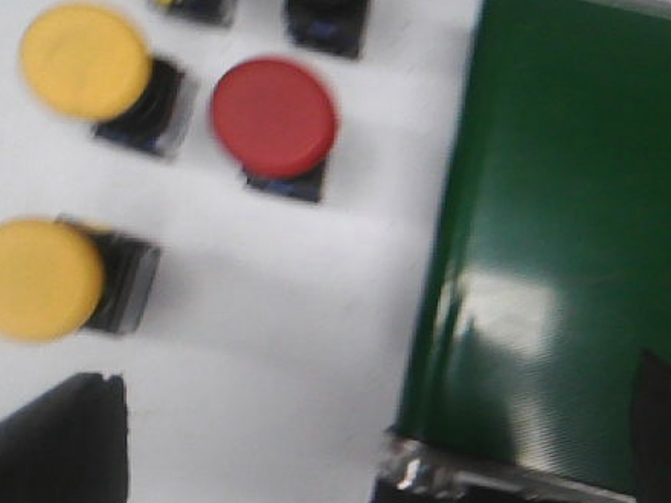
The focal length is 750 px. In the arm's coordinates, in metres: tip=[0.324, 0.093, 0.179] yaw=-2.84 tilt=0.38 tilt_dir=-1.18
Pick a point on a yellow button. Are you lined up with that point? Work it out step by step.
Yellow button: at (35, 270)
Going straight down, the gripper lands at: (382, 344)
Offset right in the image ≈ -0.100 m
Offset up in the image ≈ 0.026 m
Image right, in the arm's axes = (cos(yaw), sin(yaw)) = (cos(-2.84), sin(-2.84)) = (-0.955, -0.297)
Image up, in the arm's axes = (-sin(yaw), cos(yaw)) = (0.297, -0.955)
Move = offset right · image right + offset up · image up = -0.100 · (-0.955, -0.297) + 0.026 · (0.297, -0.955) = (0.103, 0.005) m
Goal = tip + move = (0.324, 0.093) + (0.103, 0.005) = (0.427, 0.098) m
Length of the move = √(0.103² + 0.005²) = 0.103 m
Lined up (within 0.02 m)? 0.103 ≥ 0.02, so no
